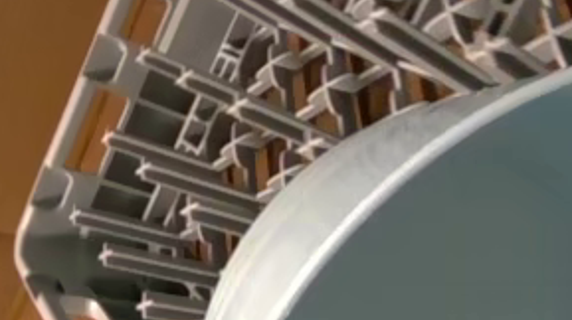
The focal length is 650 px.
**The spot at (149, 271) and the spot at (319, 2): which one is nearer to the camera?**
the spot at (319, 2)

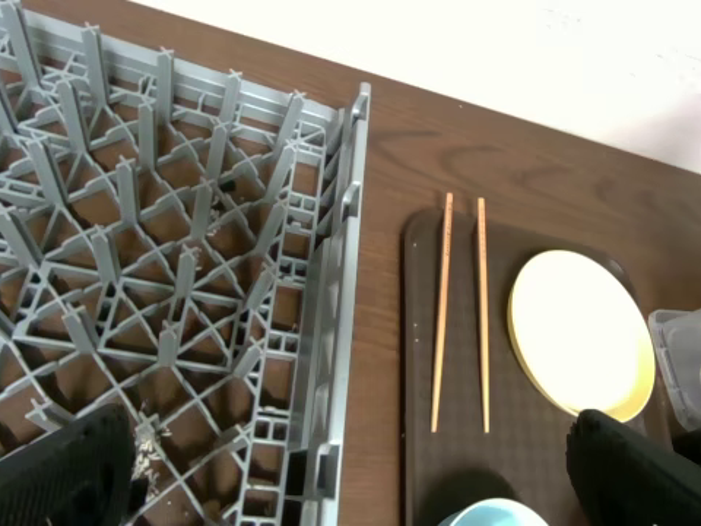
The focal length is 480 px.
**The spot at (544, 29) and the spot at (231, 386): which one is nearer to the camera?**
the spot at (231, 386)

